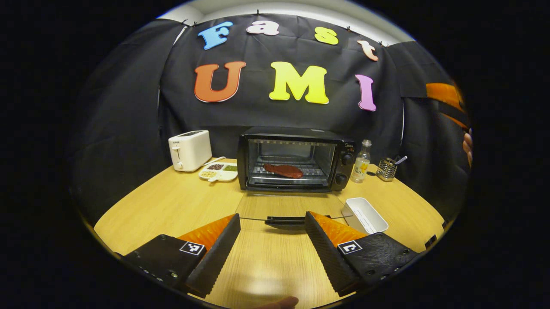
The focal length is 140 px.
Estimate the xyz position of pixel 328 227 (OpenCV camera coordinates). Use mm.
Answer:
(50, 72, 102)

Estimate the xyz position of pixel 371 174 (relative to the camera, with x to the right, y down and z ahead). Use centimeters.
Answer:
(47.5, 9.2, 53.5)

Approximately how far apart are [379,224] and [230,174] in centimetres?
50.6

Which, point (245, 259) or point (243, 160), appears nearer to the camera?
point (245, 259)

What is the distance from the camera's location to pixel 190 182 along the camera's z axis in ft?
1.38

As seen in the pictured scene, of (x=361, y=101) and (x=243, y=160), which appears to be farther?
(x=361, y=101)

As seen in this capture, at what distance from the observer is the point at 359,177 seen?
1.496 feet

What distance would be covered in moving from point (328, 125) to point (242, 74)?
588 millimetres

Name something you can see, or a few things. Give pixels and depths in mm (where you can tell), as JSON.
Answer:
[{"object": "white rectangular tray", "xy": [364, 214], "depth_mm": 282}, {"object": "divided white dish", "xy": [218, 171], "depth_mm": 495}, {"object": "small wire holder", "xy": [386, 168]}, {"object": "food", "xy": [283, 170], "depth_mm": 424}, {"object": "wooden table", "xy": [172, 206], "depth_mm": 283}, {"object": "clear bottle", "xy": [362, 161]}]

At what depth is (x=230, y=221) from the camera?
120 mm

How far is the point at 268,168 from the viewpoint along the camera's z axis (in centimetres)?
43.5

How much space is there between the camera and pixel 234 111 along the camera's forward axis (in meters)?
0.67

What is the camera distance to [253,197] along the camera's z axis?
38.5cm

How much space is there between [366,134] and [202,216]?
0.94m

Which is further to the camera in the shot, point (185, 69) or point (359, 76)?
point (359, 76)

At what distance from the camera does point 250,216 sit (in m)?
0.30

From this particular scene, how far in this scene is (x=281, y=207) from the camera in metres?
0.34

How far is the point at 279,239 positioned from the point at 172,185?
0.41 metres
